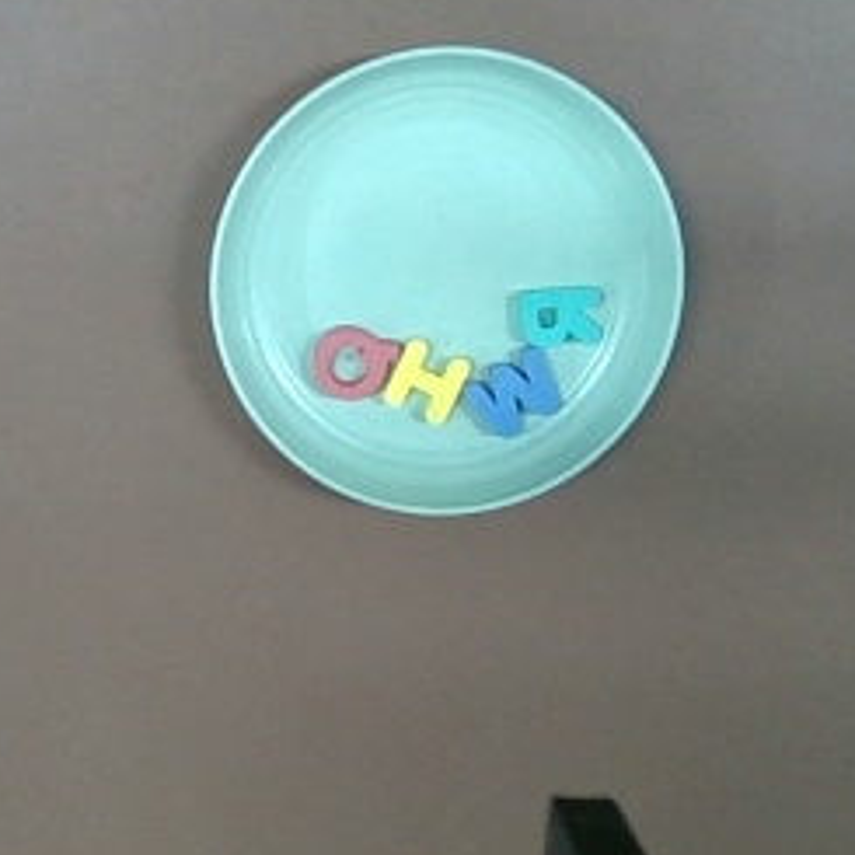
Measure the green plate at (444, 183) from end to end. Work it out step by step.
Actual size ≈ 19.8 cm
Endpoints: (211, 280), (682, 280)
Size in pixels = 682 − 211 = 471 px
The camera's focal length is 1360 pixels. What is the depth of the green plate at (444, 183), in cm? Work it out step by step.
Depth = focal length × actual size / size in pixels = 1360 × 19.8 / 471 = 57.2 cm
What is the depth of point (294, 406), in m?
0.596
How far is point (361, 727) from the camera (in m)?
0.638
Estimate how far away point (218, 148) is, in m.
0.585
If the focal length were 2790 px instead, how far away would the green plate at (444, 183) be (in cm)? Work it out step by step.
Depth = focal length × actual size / size in pixels = 2790 × 19.8 / 471 = 117.3 cm
